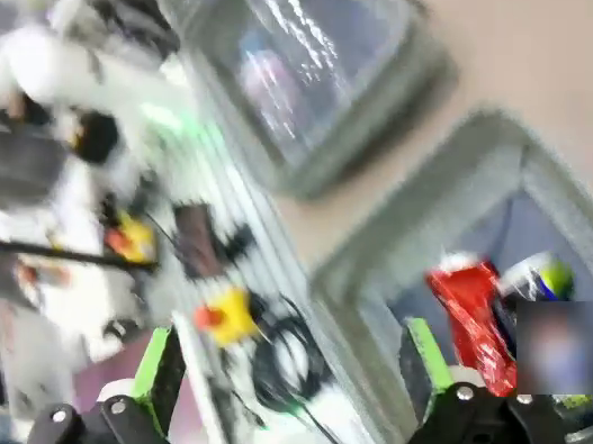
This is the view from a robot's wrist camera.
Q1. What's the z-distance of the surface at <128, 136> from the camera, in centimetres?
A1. That's 85.3 cm.

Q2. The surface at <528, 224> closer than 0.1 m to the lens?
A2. nope

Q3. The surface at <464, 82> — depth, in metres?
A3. The camera is 0.351 m from the surface at <464, 82>.

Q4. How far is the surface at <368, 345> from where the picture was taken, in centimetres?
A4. Around 34.9 cm.

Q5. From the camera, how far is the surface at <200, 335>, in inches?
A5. About 29.5 in.

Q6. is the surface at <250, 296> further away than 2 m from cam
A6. nope

